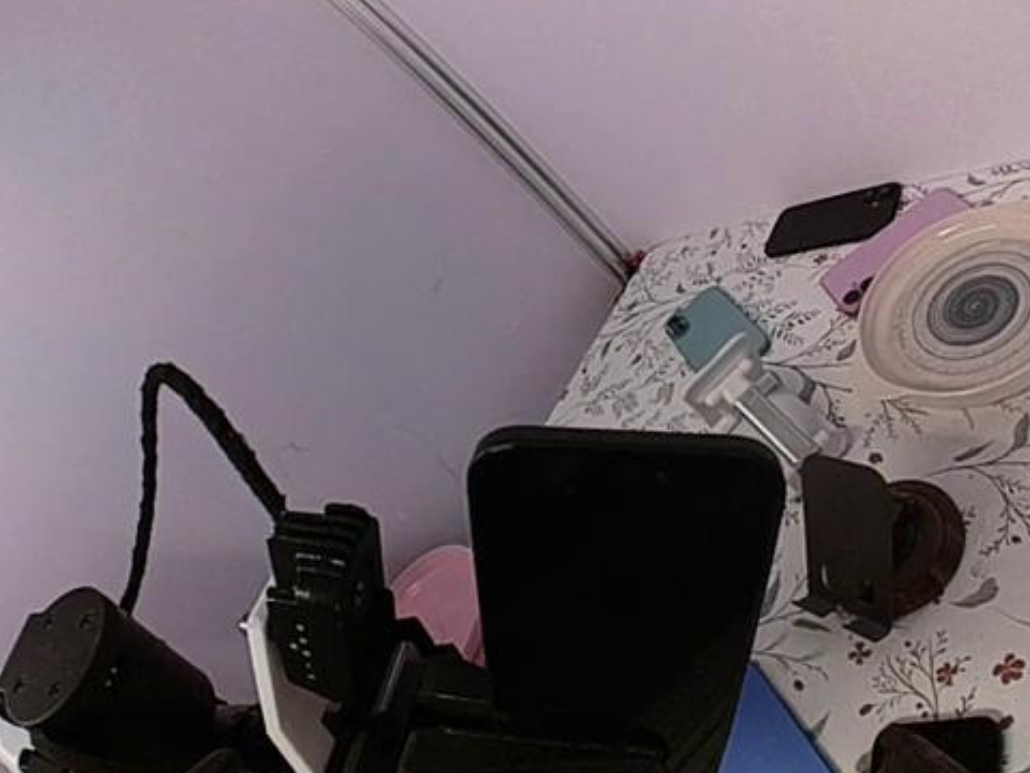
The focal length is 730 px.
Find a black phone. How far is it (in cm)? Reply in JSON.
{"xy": [623, 544], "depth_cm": 16.6}
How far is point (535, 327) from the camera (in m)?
0.907
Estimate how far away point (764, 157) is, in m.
0.691
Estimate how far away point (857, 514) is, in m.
0.373
